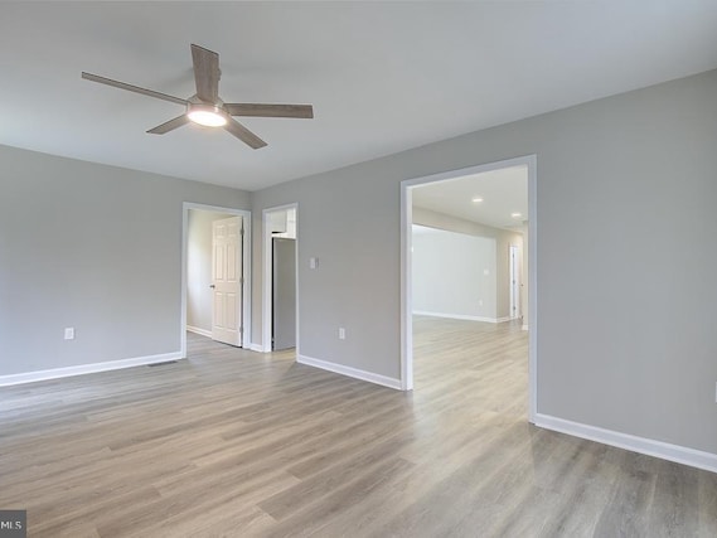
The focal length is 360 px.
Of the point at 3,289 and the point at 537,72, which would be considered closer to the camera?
the point at 537,72

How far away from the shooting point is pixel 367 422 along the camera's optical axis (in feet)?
9.71

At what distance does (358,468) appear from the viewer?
2265mm

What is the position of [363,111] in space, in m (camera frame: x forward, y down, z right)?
(2.91, -1.25, 0.03)

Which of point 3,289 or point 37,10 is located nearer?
point 37,10

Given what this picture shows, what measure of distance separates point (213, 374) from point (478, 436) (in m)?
3.02

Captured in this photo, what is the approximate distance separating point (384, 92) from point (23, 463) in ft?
11.2

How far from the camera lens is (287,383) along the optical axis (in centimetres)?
397

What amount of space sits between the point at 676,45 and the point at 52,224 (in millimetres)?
5572

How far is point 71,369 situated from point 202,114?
3.70 meters

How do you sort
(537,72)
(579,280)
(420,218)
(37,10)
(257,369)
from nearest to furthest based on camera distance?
1. (37,10)
2. (537,72)
3. (579,280)
4. (257,369)
5. (420,218)

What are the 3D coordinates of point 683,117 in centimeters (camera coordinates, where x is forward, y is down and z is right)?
(245, -97, 209)

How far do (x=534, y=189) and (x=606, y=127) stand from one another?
602 mm

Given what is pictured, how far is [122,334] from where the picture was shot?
445cm

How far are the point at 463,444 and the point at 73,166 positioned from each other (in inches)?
194

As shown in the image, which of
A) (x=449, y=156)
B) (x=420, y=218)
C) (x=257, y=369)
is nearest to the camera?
(x=449, y=156)

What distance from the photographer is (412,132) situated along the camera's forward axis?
3.36 metres

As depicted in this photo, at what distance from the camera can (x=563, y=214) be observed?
2877 millimetres

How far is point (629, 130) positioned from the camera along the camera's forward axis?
103 inches

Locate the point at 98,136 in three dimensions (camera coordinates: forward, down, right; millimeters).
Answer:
(3376, -1264, -2487)

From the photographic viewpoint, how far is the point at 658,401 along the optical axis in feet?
8.21

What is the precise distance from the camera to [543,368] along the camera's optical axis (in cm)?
296

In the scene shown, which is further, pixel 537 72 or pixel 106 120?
pixel 106 120
